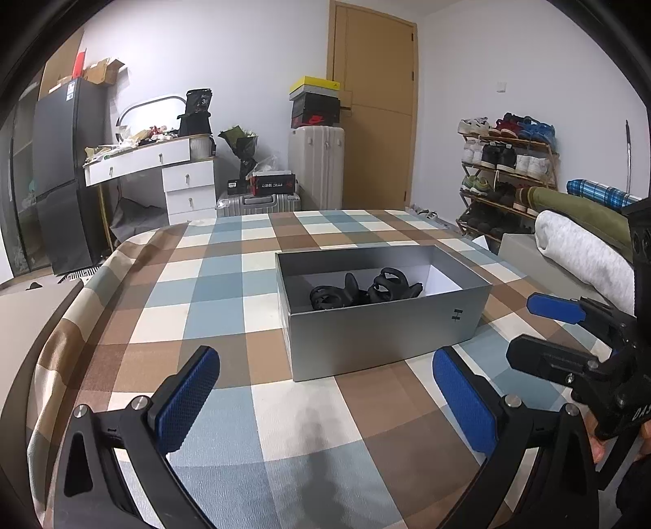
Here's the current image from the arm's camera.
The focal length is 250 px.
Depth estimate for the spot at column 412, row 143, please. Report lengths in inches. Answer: 82.4 inches from the camera.
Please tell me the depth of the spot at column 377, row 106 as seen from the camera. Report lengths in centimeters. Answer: Depth: 182.9 centimeters.
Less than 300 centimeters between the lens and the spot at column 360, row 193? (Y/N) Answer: Y
